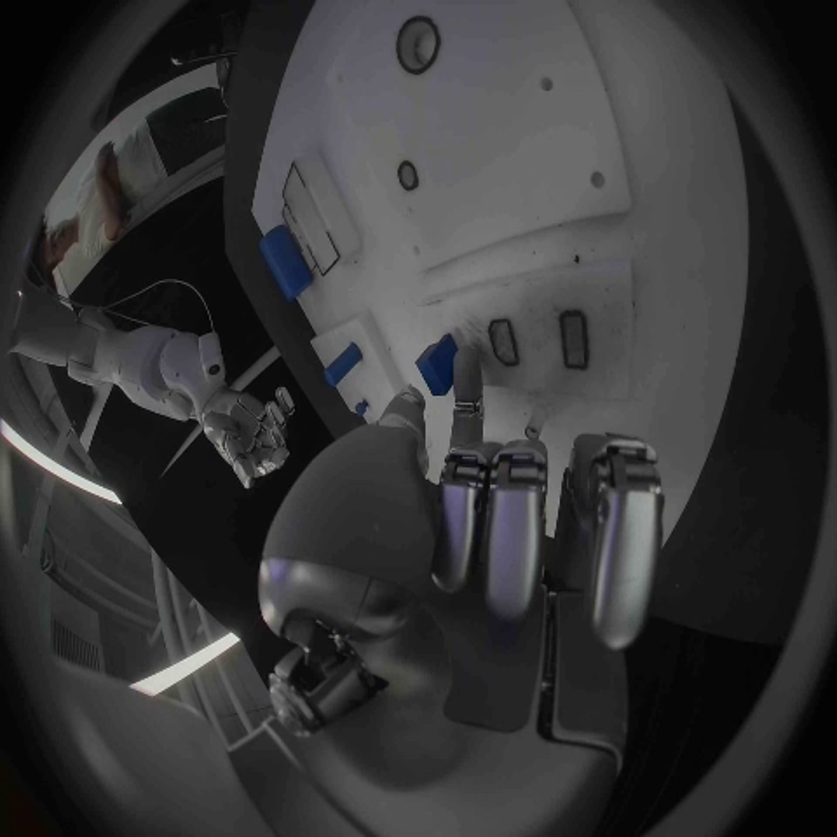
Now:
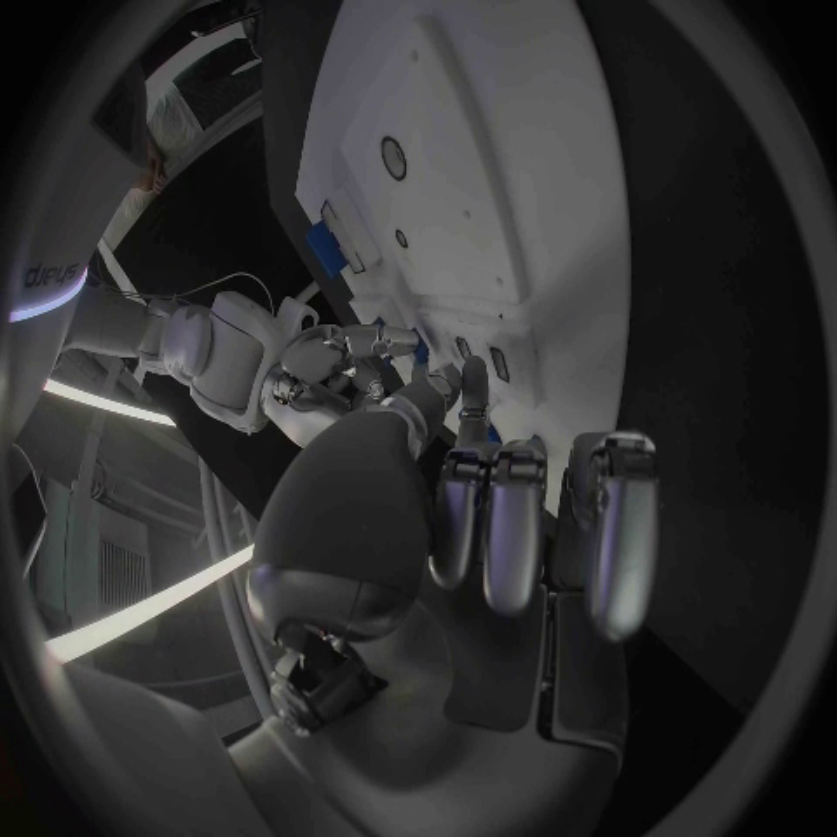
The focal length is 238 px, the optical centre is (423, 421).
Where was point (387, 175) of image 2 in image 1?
[401, 73]
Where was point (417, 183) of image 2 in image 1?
[455, 66]
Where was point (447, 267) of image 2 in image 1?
[492, 189]
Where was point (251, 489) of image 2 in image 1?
[206, 581]
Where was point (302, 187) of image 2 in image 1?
[261, 190]
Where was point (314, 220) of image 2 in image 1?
[271, 238]
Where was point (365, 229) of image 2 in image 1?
[341, 205]
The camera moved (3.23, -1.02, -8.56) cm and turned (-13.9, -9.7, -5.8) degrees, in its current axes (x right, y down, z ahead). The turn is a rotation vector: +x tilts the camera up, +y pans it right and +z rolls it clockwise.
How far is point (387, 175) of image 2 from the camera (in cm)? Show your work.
Match in image 1: (401, 73)
Lens distortion: too large to triangulate
Depth ≈ 11.5 cm
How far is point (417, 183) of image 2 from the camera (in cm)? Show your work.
Match in image 1: (455, 66)
Lens distortion: too large to triangulate
Depth ≈ 10.5 cm
